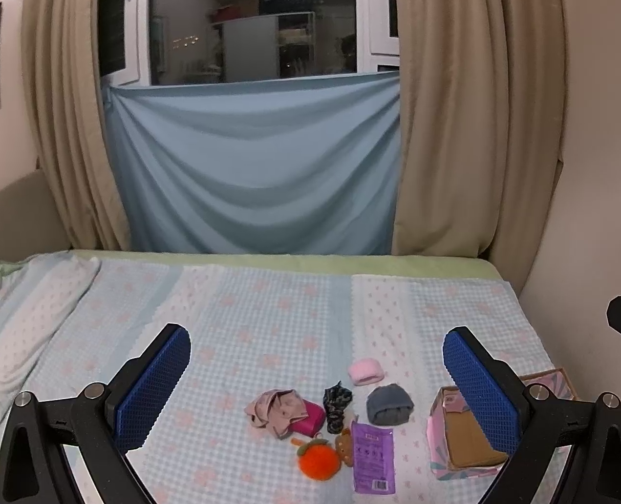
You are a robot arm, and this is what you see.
**Is the spot at (245, 498) at a shallower depth than the spot at (366, 406)?**
yes

**Point to a beige cloth. Not visible? Then just say missing.**
(277, 410)

**Estimate depth: the spot at (367, 232). Give it in cm. No need to be exact.**
120

